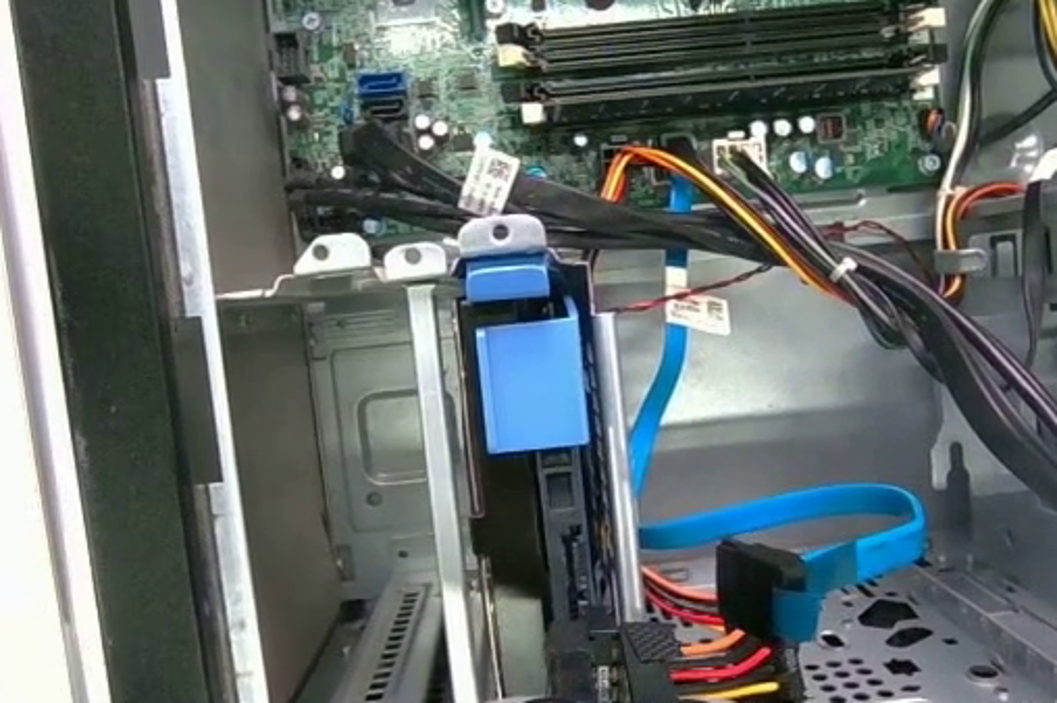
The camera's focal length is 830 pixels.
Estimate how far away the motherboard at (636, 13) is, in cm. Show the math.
Real size ~ 23.9 cm
Edge pixels: (271, 13), (937, 13)
Size in the image = 937 - 271 = 666 px
Depth = focal length * real size / size in the image = 830 * 23.9 / 666 = 29.8 cm
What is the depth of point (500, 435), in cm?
16.9
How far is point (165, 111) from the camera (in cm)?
15.3
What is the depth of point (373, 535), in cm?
32.3
